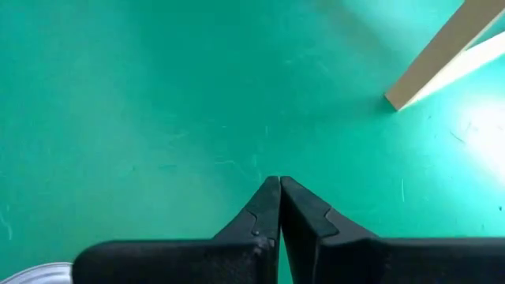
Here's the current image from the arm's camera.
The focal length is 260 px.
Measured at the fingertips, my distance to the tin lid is 16.1cm.
